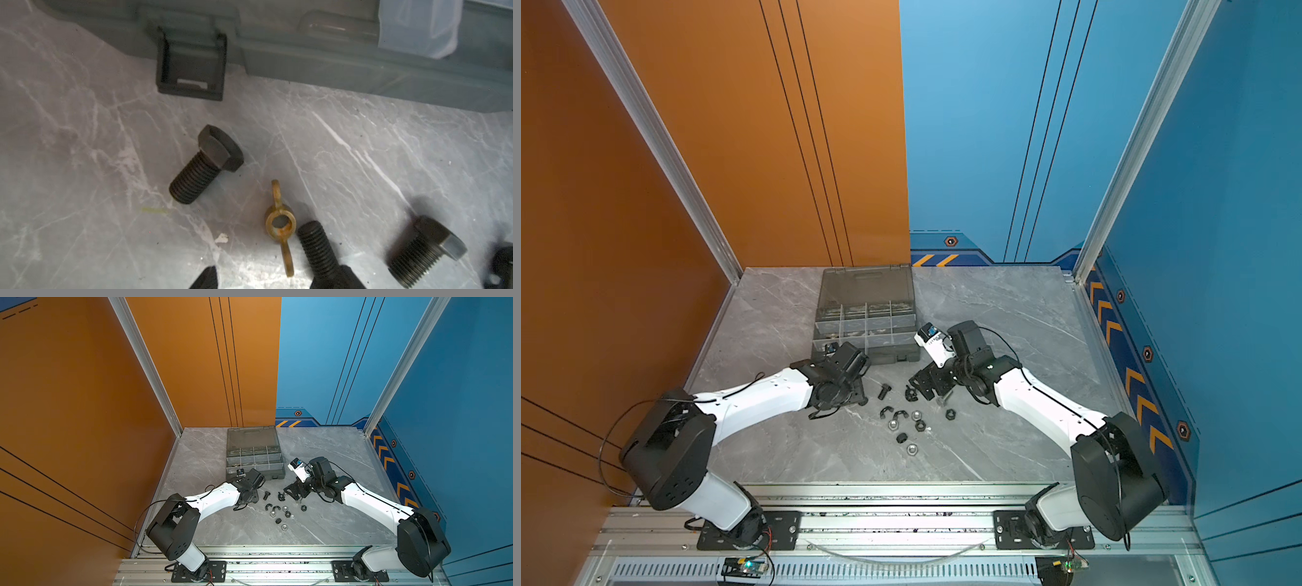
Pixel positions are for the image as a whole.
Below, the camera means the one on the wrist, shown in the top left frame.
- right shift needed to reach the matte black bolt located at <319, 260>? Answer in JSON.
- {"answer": true}
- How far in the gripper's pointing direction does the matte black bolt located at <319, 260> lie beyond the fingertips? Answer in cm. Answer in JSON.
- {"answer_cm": 1.8}
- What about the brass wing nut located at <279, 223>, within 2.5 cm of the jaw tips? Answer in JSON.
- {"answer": false}
